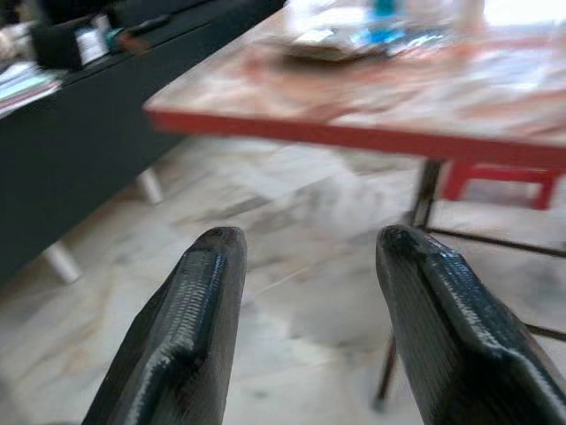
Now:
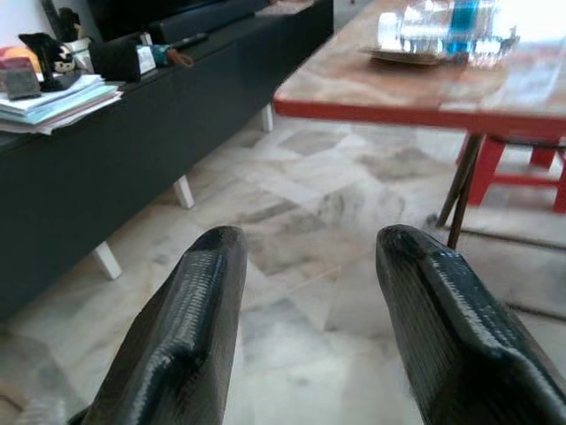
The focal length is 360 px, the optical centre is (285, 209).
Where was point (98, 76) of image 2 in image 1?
[31, 65]
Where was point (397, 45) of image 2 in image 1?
[305, 36]
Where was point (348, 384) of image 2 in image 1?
[308, 396]
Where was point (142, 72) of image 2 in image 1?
[89, 59]
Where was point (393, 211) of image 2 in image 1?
[369, 207]
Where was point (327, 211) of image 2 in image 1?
[300, 207]
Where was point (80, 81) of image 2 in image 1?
[9, 72]
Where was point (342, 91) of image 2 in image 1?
[230, 96]
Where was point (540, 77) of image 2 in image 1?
[471, 79]
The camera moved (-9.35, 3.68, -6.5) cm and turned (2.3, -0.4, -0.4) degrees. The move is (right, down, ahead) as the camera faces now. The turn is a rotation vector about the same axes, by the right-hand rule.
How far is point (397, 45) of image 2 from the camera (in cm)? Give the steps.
Same point in image 1: (305, 36)
Lens distortion: small
Without the rotation = (305, 36) rotated by (-2.3, 0.4, 0.4) degrees = (308, 54)
Shift in x = 308 - 397 = -89 px
Pixels from centre = 308 - 285 = 23 px
Depth = (focal length × move right - pixels from centre × move ahead) / shift = (360 × (-9.35) - 23 × (-6.5)) / (-89) = (-3366 - (-149.5)) / (-89) = -3216.5 / (-89) = 36.1 cm
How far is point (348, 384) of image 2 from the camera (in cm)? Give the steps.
Same point in image 1: (308, 396)
Lens distortion: small
Without the rotation = (308, 396) rotated by (-2.3, 0.4, 0.4) degrees = (310, 415)
Shift in x = 310 - 348 = -38 px
Pixels from centre = 310 - 285 = 25 px
Depth = (focal length × move right - pixels from centre × move ahead) / shift = (360 × (-9.35) - 25 × (-6.5)) / (-38) = (-3366 - (-162.5)) / (-38) = -3203.5 / (-38) = 84.3 cm
